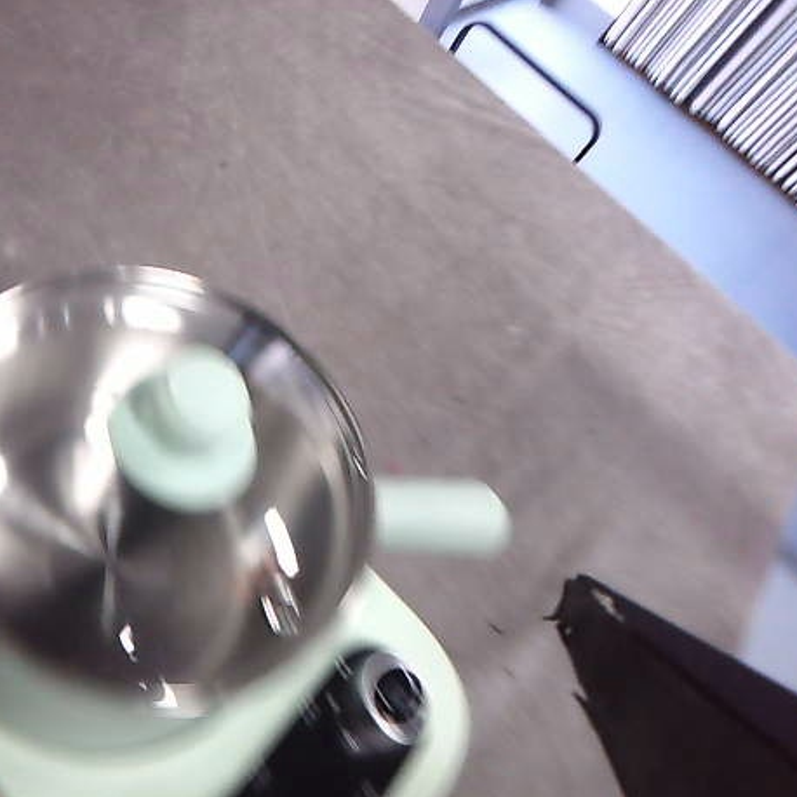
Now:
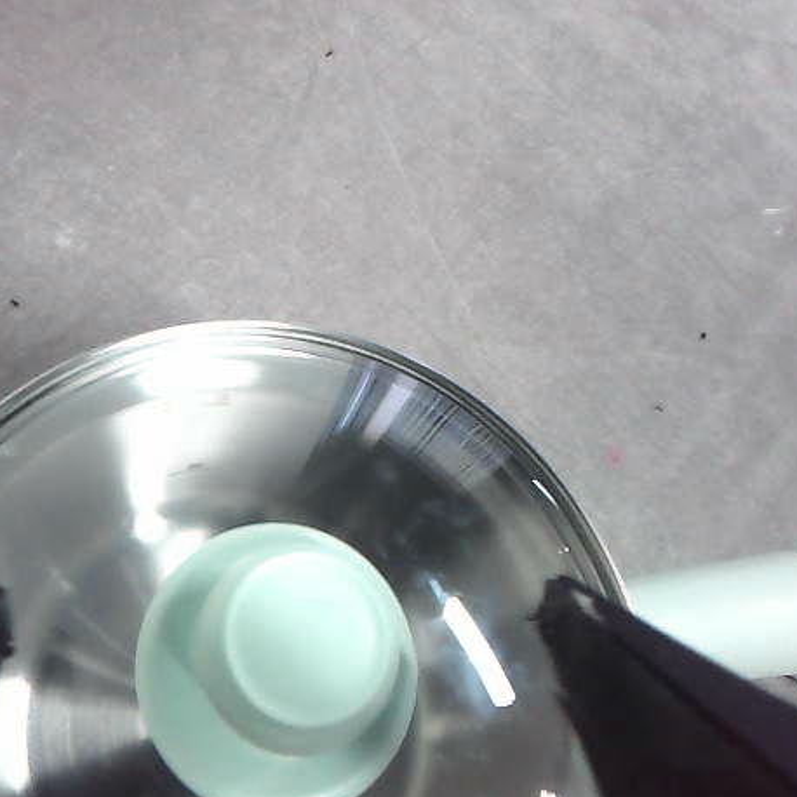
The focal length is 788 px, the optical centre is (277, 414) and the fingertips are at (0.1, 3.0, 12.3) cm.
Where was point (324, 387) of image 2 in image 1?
[221, 335]
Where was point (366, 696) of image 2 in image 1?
[233, 425]
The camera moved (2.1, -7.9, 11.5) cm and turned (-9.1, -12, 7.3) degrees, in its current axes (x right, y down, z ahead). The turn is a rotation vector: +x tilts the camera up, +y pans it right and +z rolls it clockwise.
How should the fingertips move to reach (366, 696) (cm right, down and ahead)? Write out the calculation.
Match in image 1: (233, 425)
Lens distortion: small
Without the rotation = (233, 425) rotated by (9.1, 12, -7.3) degrees = (393, 293)
Disparity in y = 293 - 696 = -403 px
Pixels from centre = 293 - 414 = -121 px
Depth = (focal length · move down - pixels from centre · move ahead) / disparity = (788 · (-7.9) - (-121) · 11.5) / (-403) = (-6225.2 - (-1391.5)) / (-403) = -4833.7 / (-403) = 12.0 cm
Right of the camera = (x - centre x) · depth / focal length = (366 - 277) · 12.0 / 788 = 1.4 cm
Down from the camera = (y - centre y) · depth / focal length = (696 - 414) · 12.0 / 788 = 4.3 cm
Offset = (right, down, depth) - fingertips = (1.4, 4.3, 12.0) - (0.1, 3.0, 12.3) = (1.3, 1.3, -0.3) cm
If I closed now, would that point be between the fingertips? maybe
